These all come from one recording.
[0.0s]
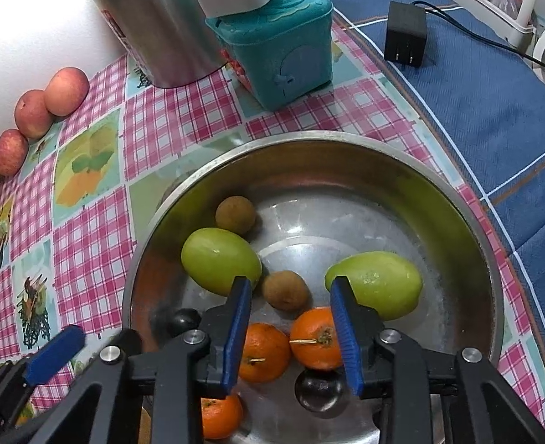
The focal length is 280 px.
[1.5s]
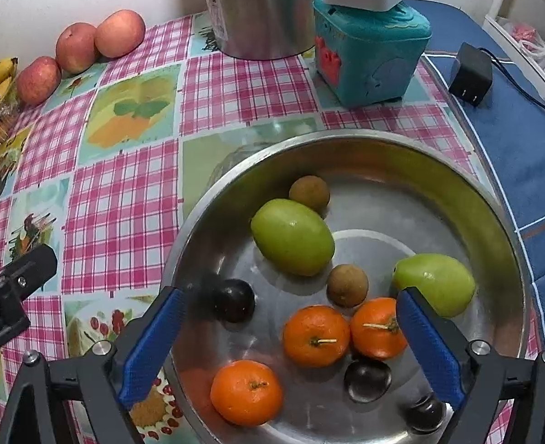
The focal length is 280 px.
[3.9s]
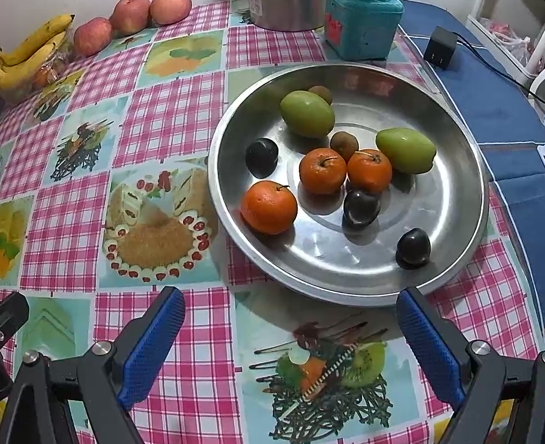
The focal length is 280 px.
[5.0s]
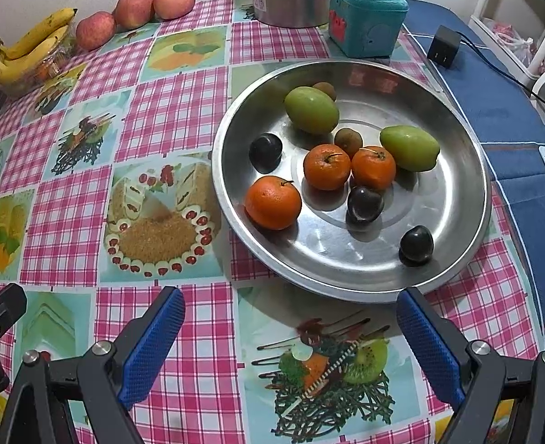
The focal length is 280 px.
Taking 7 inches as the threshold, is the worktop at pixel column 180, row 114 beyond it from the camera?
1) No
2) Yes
2
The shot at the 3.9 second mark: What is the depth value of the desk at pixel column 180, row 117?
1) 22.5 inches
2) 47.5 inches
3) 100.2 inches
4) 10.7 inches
4
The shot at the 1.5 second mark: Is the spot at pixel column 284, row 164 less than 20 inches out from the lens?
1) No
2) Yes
2
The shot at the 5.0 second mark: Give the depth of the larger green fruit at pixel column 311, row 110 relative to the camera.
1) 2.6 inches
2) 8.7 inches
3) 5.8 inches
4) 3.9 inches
2
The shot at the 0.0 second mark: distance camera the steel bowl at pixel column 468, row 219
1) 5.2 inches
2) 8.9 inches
1
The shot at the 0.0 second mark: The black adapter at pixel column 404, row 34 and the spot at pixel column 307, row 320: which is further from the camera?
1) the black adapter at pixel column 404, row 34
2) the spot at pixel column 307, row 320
1
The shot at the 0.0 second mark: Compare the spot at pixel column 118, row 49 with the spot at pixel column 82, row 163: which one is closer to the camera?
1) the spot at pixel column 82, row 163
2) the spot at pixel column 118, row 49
1
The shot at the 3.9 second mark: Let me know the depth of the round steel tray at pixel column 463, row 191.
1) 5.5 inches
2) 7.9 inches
2
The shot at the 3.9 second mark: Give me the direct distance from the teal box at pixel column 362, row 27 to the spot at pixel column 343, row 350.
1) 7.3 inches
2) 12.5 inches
2
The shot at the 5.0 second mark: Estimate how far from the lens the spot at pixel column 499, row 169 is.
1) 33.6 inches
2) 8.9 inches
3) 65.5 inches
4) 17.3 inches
2
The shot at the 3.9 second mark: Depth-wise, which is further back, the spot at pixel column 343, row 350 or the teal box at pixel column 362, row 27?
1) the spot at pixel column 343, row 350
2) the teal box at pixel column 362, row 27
2
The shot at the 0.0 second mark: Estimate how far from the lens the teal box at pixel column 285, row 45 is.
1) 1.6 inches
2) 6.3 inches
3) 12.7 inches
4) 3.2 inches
2
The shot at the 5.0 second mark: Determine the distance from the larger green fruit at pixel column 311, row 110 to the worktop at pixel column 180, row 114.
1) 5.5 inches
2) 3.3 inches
1
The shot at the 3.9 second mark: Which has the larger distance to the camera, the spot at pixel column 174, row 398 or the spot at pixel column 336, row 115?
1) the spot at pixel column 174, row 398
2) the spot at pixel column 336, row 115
2
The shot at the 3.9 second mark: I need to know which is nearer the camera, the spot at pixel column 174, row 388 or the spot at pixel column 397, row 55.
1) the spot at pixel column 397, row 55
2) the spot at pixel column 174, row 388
2
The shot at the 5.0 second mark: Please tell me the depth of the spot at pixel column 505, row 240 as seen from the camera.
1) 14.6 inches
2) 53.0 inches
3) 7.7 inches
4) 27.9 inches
3
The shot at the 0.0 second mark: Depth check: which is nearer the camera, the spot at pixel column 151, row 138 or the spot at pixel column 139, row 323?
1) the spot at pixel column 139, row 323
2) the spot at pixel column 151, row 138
1
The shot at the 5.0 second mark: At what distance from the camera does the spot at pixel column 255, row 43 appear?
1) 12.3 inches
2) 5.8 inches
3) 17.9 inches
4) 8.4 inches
1
